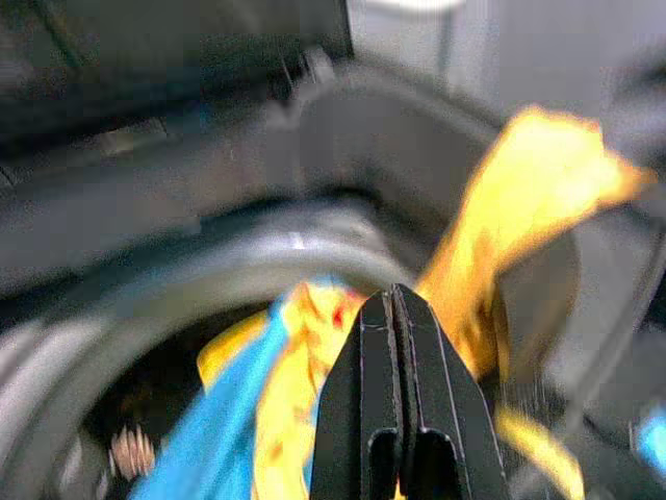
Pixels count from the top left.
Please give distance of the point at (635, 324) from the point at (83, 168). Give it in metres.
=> 0.306 m
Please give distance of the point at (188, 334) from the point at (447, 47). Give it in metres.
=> 0.527 m
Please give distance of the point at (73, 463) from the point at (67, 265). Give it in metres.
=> 0.191 m
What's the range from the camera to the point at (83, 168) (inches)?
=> 10.6 in
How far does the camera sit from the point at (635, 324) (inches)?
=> 6.3 in
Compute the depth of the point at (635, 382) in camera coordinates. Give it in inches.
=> 5.5 in
